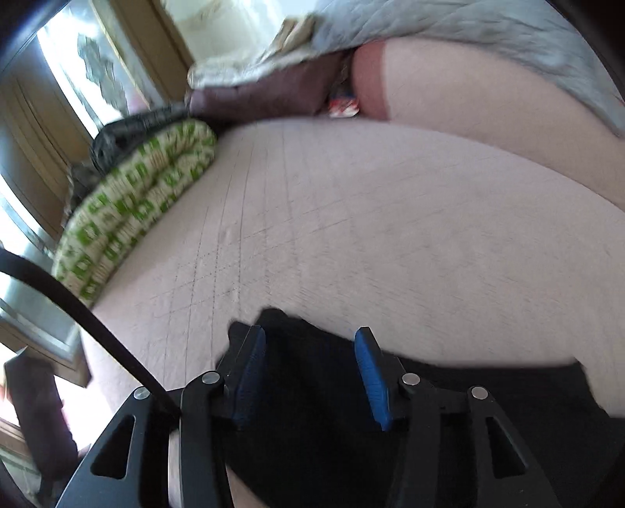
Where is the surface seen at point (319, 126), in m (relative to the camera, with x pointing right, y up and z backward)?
(0.020, 0.296, -0.440)

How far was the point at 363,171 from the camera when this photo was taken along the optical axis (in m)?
0.32

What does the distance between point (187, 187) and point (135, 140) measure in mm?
164

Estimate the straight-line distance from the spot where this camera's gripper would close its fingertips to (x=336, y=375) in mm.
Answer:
65

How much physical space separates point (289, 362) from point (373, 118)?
494 mm

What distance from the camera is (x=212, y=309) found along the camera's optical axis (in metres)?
0.26

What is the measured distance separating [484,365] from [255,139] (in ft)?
1.88

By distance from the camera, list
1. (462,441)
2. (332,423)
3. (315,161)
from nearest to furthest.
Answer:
(462,441)
(332,423)
(315,161)

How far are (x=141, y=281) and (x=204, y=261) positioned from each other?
14.2 cm

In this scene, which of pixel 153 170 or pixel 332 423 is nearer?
pixel 332 423

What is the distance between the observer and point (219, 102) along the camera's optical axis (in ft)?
1.65

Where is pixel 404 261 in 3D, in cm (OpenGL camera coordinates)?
(9.4, 0.7, -22.7)

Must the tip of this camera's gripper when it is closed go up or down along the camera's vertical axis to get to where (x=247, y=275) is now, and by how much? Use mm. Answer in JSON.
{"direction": "up", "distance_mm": 28}

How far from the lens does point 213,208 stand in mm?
375

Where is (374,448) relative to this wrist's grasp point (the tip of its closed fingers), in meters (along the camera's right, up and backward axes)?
(0.045, -0.093, -0.002)

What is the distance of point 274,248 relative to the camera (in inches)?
11.16

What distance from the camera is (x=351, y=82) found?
0.42 meters

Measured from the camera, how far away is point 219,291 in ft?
0.89

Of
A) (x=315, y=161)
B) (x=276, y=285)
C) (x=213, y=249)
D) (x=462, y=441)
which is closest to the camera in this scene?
(x=462, y=441)

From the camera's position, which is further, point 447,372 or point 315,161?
point 315,161

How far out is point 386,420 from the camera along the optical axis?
0.07 meters

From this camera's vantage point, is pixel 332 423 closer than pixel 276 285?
Yes

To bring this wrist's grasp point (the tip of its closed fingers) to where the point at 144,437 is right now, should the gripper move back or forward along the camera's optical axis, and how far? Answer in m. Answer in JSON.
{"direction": "back", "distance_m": 0.084}

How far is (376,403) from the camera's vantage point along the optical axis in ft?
0.25

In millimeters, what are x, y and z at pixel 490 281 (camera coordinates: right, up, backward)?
(176, -13, -185)

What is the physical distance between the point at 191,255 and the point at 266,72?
451 mm
